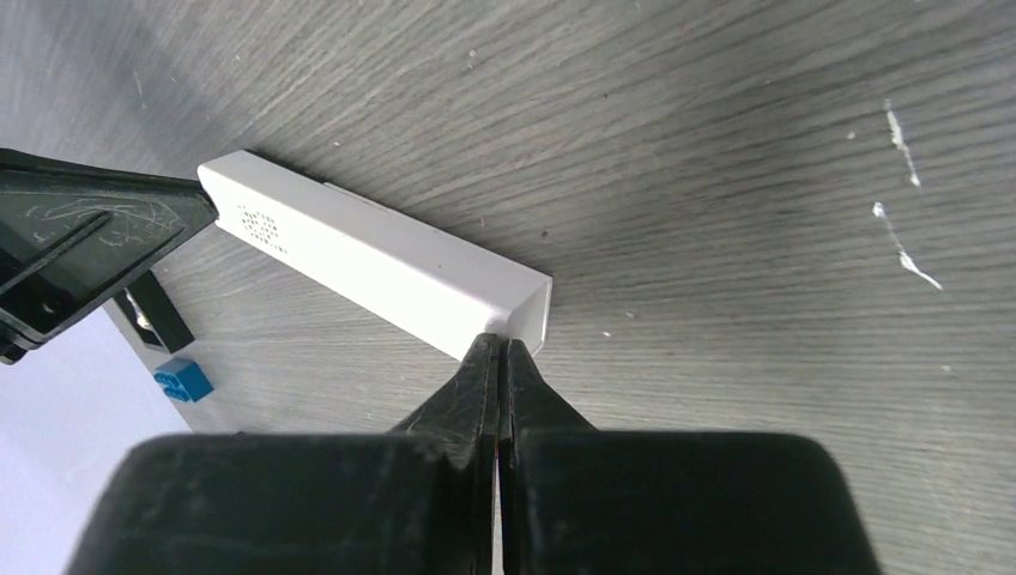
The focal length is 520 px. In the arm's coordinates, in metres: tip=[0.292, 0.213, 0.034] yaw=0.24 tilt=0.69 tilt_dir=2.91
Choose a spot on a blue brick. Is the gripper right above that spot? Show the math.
Blue brick: at (181, 377)
Going straight down, the gripper lands at: (535, 318)
Error right in the image ≈ -0.356 m
Error up in the image ≈ -0.217 m
Image right, in the arm's axes = (cos(yaw), sin(yaw)) = (cos(0.24), sin(0.24)) = (0.971, 0.238)
Image up, in the arm's axes = (-sin(yaw), cos(yaw)) = (-0.238, 0.971)
Move = error right * image right + error up * image up = -0.356 * (0.971, 0.238) + (-0.217) * (-0.238, 0.971) = (-0.294, -0.295) m
New position = tip + move = (0.292, 0.213) + (-0.294, -0.295) = (-0.002, -0.082) m
Distance to move = sqrt((-0.294)^2 + (-0.295)^2) = 0.416 m
Lined up (within 0.02 m)? 0.416 >= 0.02, so no
